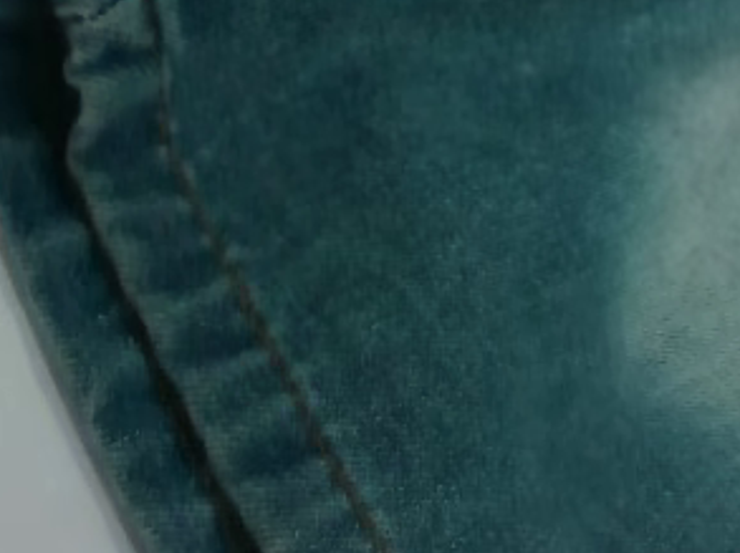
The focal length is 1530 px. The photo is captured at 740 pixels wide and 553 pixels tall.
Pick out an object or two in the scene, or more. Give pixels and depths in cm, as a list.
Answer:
- hem [248, 470]: 20.8 cm

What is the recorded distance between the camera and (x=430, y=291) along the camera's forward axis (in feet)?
0.777

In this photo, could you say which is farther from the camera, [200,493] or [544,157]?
[544,157]

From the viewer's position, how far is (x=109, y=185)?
21.4 cm

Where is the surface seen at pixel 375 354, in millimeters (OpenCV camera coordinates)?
(1, 12, 227)

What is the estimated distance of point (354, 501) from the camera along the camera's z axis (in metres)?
0.216

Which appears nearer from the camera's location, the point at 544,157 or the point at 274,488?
the point at 274,488

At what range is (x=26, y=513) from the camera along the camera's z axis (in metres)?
0.192

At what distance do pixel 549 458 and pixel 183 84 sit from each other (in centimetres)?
8.0

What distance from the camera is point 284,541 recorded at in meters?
0.207

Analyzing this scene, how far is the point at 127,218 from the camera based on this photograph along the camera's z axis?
0.214 m

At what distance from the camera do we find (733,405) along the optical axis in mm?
269

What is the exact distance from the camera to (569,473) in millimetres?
241

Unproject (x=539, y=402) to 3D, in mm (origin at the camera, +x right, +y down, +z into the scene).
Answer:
(26, 20, 242)

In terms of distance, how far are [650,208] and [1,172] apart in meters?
0.118

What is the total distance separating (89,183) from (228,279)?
0.078 feet

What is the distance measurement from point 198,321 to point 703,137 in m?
0.116

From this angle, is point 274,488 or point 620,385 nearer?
point 274,488
